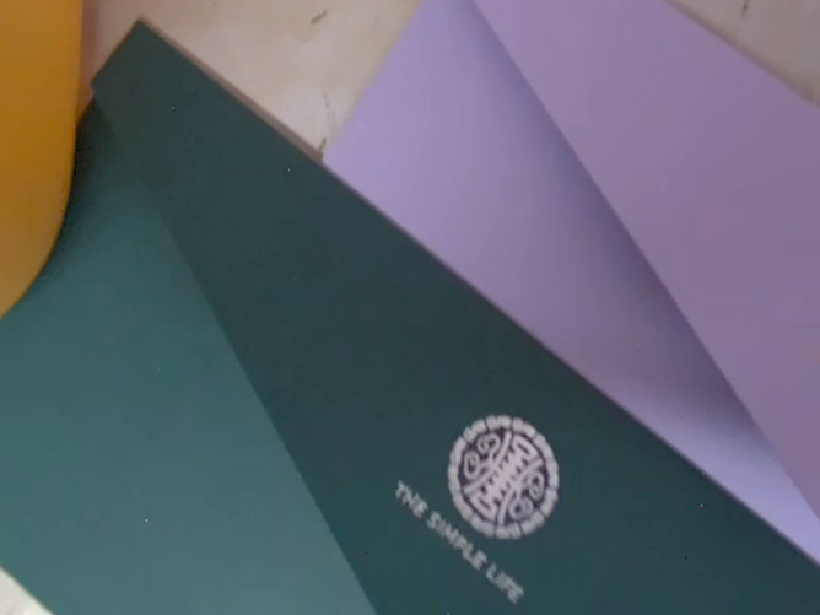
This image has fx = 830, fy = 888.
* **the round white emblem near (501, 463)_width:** 2.1 cm
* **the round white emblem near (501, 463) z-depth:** 15.6 cm
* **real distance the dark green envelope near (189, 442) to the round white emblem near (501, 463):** 6.6 cm
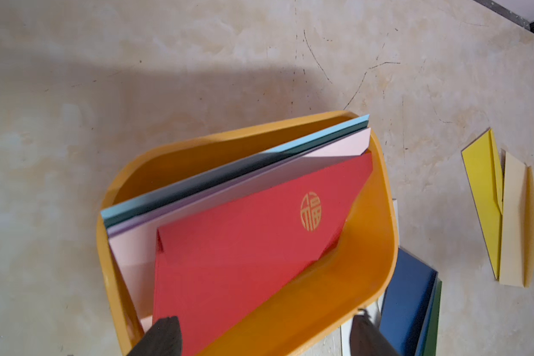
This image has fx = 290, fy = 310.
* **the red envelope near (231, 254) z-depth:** 18.7 cm
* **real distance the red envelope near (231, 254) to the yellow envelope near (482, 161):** 51.4 cm
